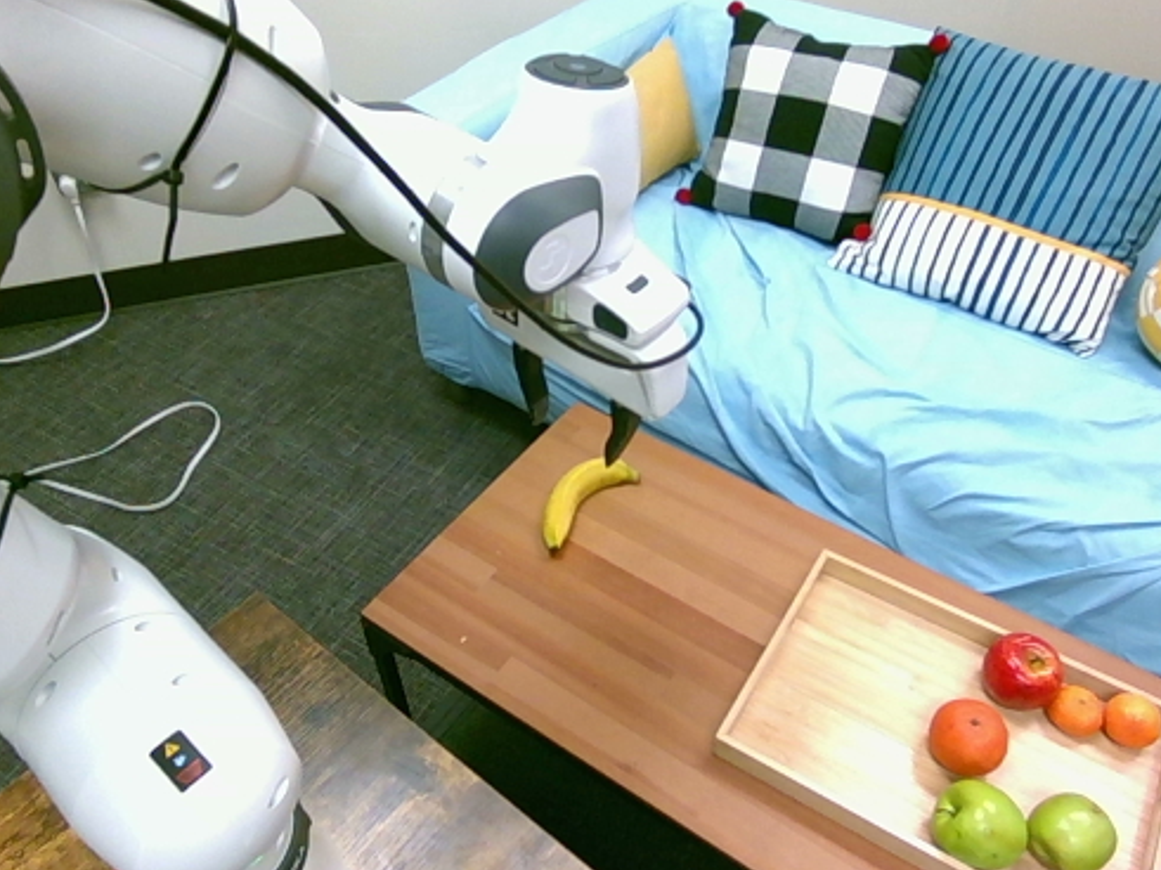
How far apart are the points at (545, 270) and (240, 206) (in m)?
0.234
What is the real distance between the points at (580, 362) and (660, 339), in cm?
9.1
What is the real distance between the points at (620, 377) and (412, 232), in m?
0.217
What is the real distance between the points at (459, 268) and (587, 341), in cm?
17.7
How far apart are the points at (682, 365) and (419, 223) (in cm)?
24.0
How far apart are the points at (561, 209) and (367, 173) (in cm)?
13.3
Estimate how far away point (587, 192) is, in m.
0.621
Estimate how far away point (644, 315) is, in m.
0.705
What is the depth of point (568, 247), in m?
0.621
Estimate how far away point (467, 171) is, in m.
0.614
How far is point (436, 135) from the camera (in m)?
0.641
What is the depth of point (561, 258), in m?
0.622
